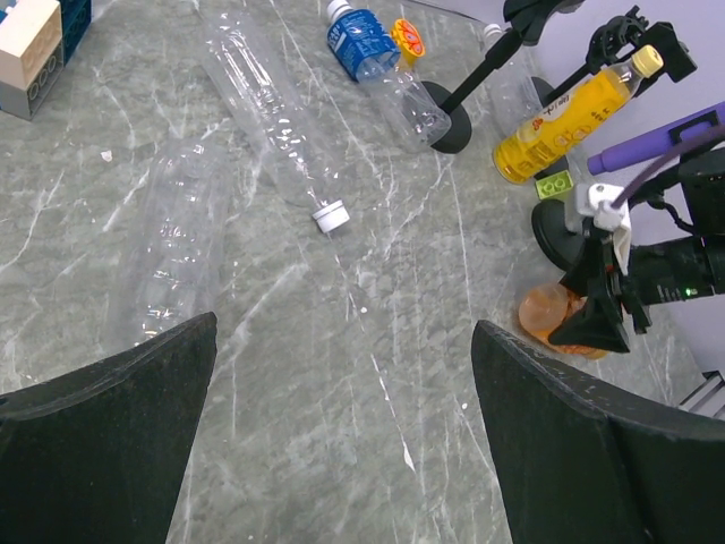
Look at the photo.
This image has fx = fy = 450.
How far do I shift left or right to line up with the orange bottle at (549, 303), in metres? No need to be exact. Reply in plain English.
The lateral shift required before the jaws line up with the orange bottle at (549, 303) is 0.22 m right.

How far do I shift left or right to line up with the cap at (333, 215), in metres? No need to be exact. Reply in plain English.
The lateral shift required before the jaws line up with the cap at (333, 215) is 0.02 m left.

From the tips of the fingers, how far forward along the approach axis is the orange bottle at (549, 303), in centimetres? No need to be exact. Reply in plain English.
Looking down the gripper's axis, the fingertips are behind the orange bottle at (549, 303) by 21 cm.

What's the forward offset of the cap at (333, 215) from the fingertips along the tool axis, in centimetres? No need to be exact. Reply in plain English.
To be level with the cap at (333, 215), the gripper must still advance 23 cm.

